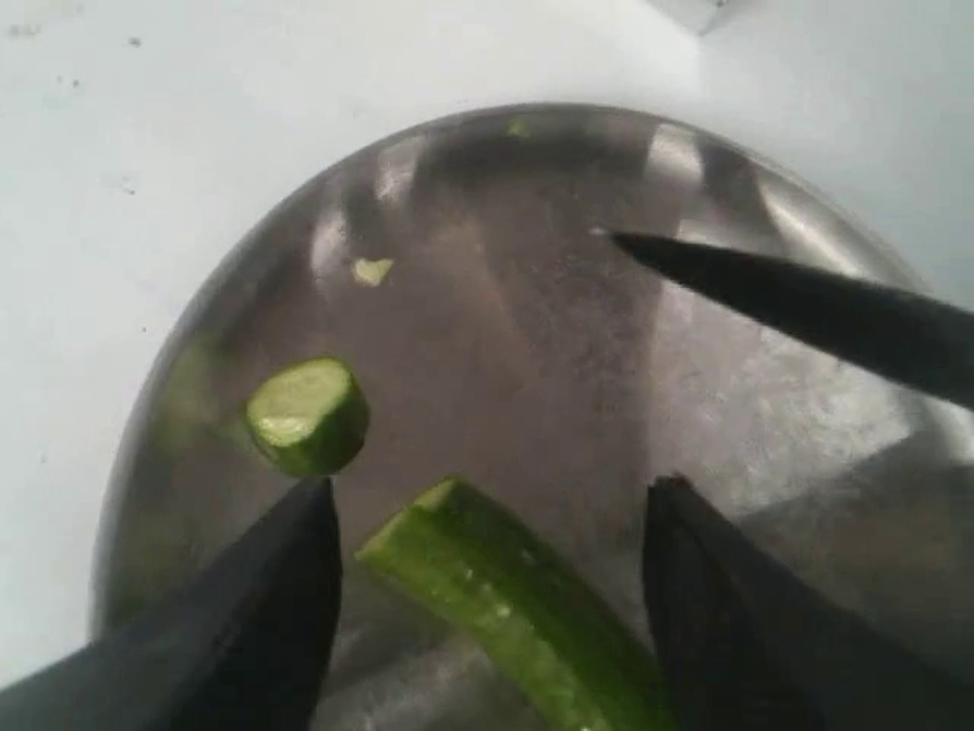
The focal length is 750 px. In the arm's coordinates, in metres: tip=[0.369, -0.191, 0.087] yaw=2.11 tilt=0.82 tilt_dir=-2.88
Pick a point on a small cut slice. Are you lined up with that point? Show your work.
Small cut slice: at (308, 416)
Spot straight below the gripper: (432, 564)
Error right in the picture ≈ -0.028 m
Error up in the picture ≈ 0.033 m
Picture right, in the arm's axes = (cos(yaw), sin(yaw)) = (cos(2.11), sin(2.11)) = (-0.513, 0.858)
Picture up, in the arm's axes = (-sin(yaw), cos(yaw)) = (-0.858, -0.513)
Move = error right · picture right + error up · picture up = -0.028 · (-0.513, 0.858) + 0.033 · (-0.858, -0.513) = (-0.014, -0.041) m
Target = tip + move = (0.369, -0.191) + (-0.014, -0.041) = (0.355, -0.232) m
Length of the move = √((-0.014)² + (-0.041)²) = 0.043 m
Lined up (within 0.02 m)? 0.043 ≥ 0.02, so no
